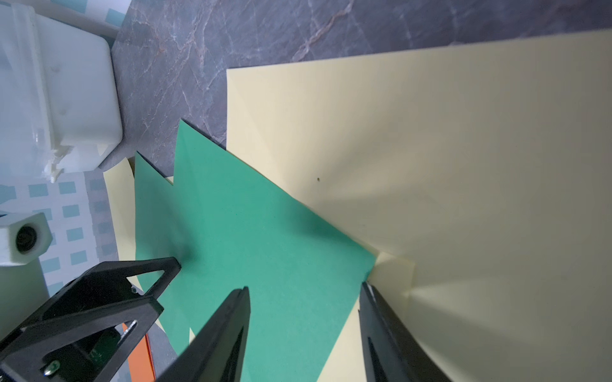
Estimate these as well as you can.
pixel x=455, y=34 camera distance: 0.070m.
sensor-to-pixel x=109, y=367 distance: 0.158m.
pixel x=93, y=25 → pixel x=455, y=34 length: 0.446m.
